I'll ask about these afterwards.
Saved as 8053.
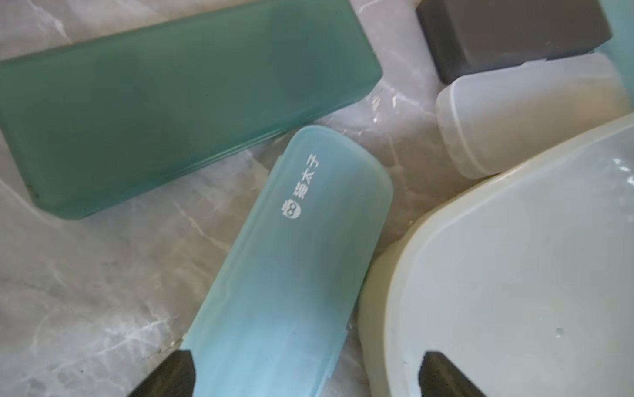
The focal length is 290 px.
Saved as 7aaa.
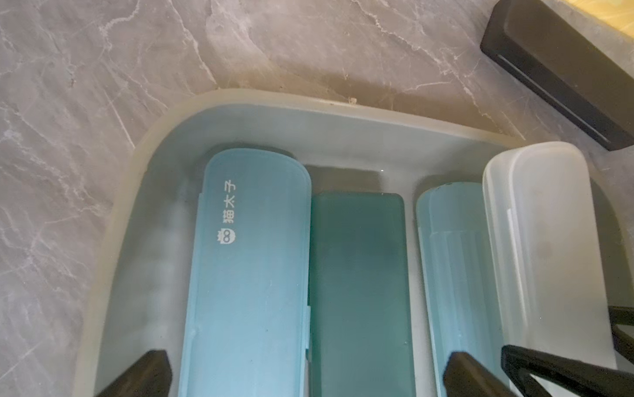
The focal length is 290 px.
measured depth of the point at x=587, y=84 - 321 millimetres.
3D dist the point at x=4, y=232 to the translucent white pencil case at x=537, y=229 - 324 millimetres.
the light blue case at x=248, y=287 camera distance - 179 millimetres.
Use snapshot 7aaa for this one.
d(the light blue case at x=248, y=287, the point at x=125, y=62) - 174 millimetres.
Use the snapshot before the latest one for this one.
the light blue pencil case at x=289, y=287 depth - 149 millimetres.
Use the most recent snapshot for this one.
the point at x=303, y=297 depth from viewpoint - 191 millimetres.
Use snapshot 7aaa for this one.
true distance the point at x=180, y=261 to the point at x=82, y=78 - 136 millimetres.
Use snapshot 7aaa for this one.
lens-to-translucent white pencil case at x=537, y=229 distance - 185 millimetres.
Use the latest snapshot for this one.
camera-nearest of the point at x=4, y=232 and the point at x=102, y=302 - The point at x=102, y=302.
